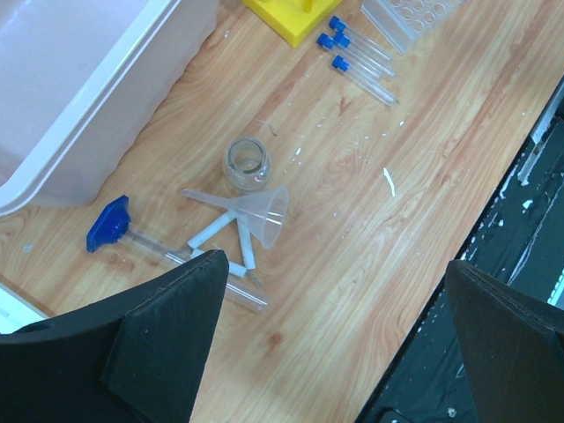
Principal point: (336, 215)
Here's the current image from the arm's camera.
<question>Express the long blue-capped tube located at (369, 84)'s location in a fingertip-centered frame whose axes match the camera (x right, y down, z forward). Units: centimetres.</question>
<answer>(3.9, -17.0, 29.0)</answer>
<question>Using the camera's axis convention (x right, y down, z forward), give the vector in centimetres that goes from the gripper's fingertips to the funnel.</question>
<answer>(-7.1, -2.6, 21.3)</answer>
